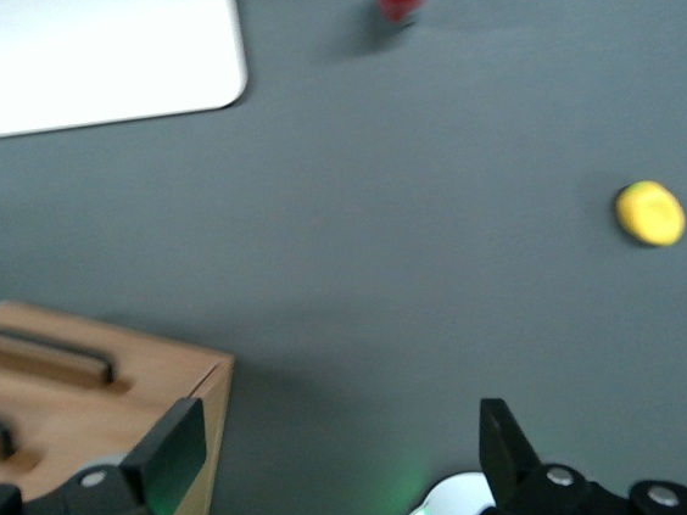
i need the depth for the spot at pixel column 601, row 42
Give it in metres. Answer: 0.518 metres
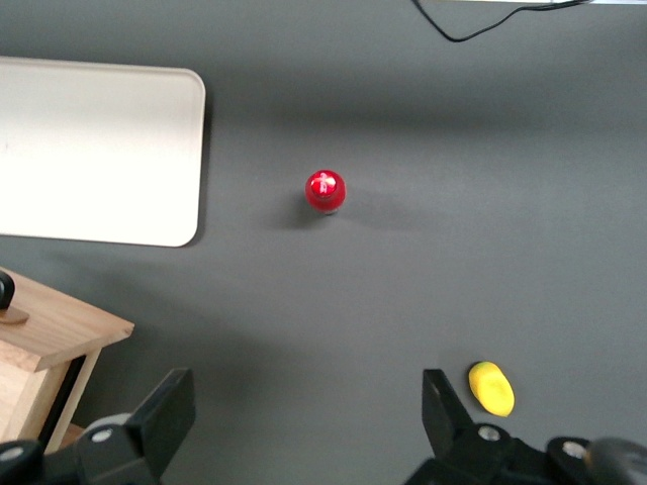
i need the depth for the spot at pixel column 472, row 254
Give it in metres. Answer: 0.610 metres
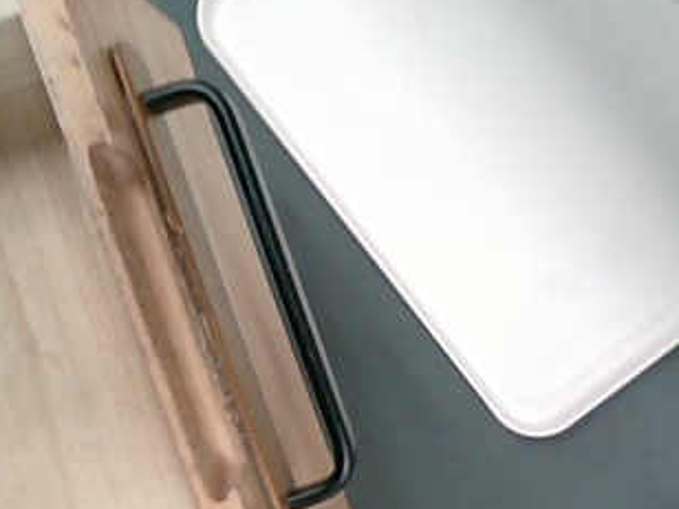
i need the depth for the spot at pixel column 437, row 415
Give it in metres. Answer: 0.576 metres
